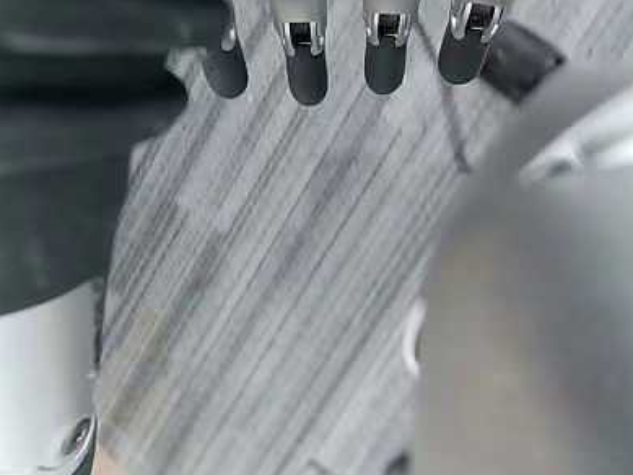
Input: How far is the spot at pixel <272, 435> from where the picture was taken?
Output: Roughly 67 centimetres
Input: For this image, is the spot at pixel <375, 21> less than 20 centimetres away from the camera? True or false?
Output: True
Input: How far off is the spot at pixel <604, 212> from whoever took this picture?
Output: Roughly 17 centimetres
